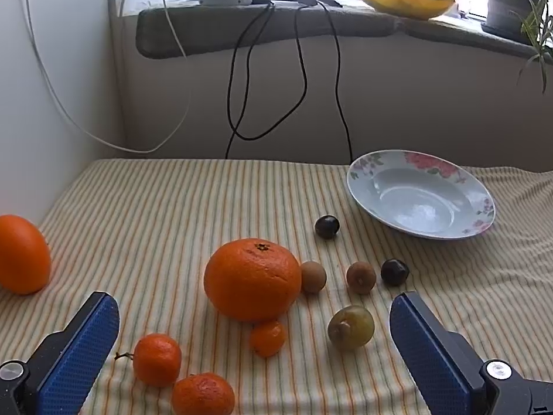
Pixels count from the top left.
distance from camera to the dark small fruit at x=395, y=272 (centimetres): 29.2
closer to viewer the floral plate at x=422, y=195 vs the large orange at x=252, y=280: large orange
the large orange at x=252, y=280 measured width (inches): 2.8
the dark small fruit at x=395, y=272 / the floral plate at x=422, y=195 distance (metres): 0.156
